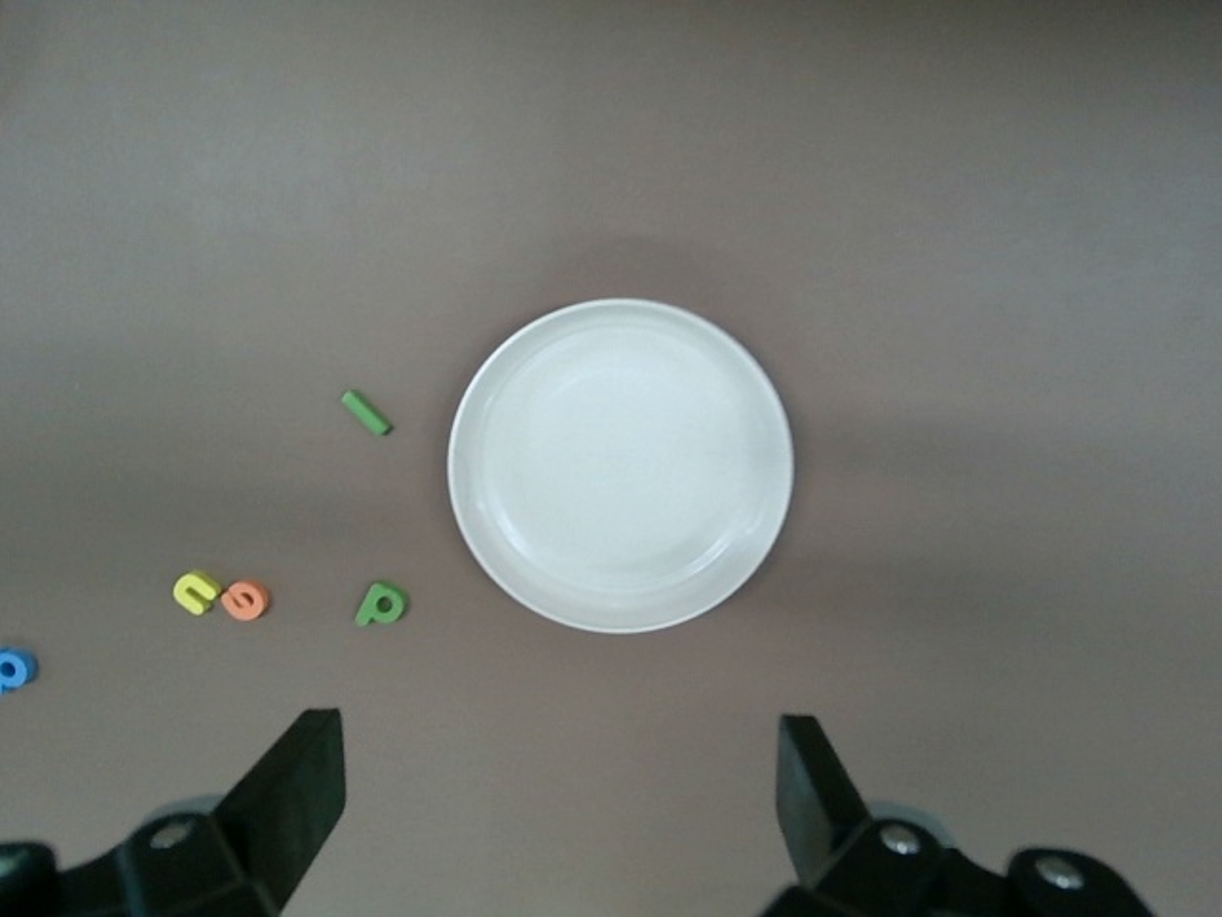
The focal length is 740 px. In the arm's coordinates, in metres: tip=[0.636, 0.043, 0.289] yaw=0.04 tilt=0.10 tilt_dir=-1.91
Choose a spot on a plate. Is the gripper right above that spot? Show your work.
Plate: at (621, 447)
Spot straight below the gripper: (610, 462)
Offset right in the image ≈ 0.007 m
Offset up in the image ≈ 0.010 m
Image right, in the arm's axes = (cos(yaw), sin(yaw)) = (cos(0.04), sin(0.04)) = (0.999, 0.040)
Image up, in the arm's axes = (-sin(yaw), cos(yaw)) = (-0.040, 0.999)
Move = offset right × image right + offset up × image up = 0.007 × (0.999, 0.040) + 0.010 × (-0.040, 0.999) = (0.007, 0.010) m
New position = tip + move = (0.636, 0.043) + (0.007, 0.010) = (0.643, 0.053) m
Length of the move = √(0.007² + 0.010²) = 0.012 m
Lined up (within 0.02 m)? 0.012 < 0.02, so yes
